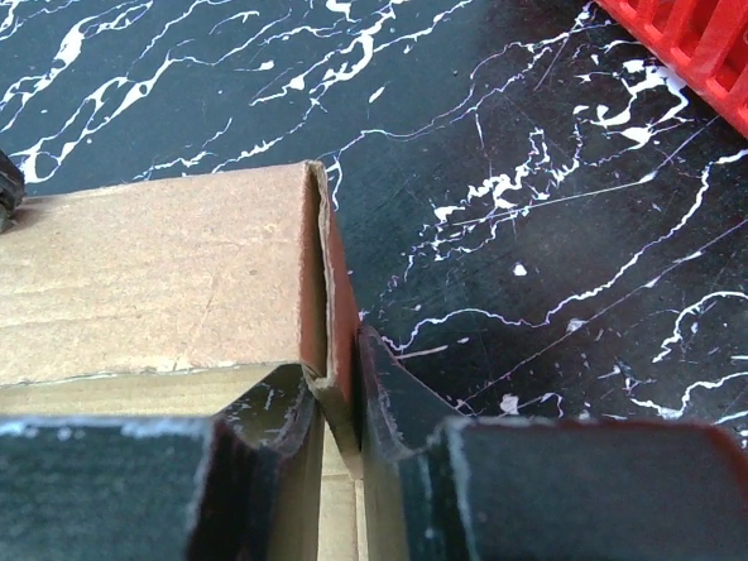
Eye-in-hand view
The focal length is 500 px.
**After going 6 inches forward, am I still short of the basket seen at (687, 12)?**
no

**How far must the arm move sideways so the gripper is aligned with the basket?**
right by 4.6 inches

